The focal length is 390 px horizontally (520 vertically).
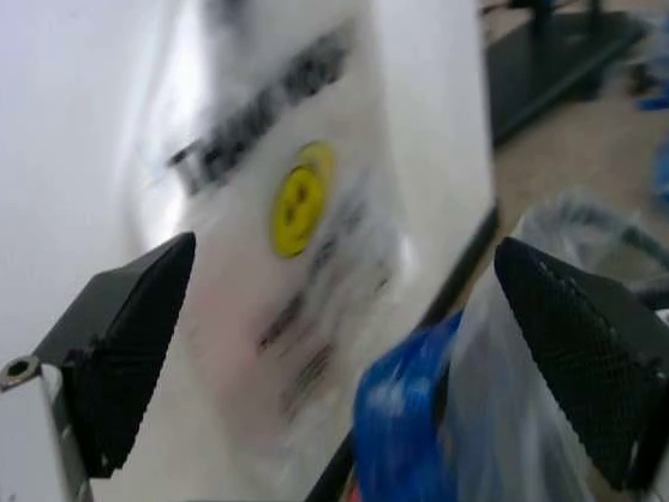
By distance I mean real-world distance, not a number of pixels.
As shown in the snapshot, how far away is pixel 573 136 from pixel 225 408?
1003 millimetres

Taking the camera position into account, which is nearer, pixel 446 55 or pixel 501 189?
pixel 446 55

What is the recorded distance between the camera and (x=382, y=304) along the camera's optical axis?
0.501m

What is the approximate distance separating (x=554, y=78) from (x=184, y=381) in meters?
1.156

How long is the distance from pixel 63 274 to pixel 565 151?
1.042 meters

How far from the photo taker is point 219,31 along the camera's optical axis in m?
0.330

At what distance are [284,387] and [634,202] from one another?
2.546 feet

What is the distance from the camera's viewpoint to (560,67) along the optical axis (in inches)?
44.98

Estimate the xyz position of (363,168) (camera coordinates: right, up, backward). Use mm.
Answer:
(37, 80, -508)

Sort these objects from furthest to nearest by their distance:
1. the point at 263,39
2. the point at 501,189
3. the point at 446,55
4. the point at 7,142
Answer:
1. the point at 501,189
2. the point at 446,55
3. the point at 263,39
4. the point at 7,142

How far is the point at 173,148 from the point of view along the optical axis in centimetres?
30.8

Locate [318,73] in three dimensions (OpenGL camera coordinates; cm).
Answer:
(-1.8, 14.8, -43.1)

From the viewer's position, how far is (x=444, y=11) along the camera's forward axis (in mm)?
626

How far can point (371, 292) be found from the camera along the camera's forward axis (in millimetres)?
489

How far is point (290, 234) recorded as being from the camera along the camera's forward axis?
1.279 feet

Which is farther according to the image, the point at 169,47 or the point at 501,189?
the point at 501,189

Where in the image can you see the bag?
[404, 418]

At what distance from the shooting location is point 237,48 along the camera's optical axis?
1.135 feet
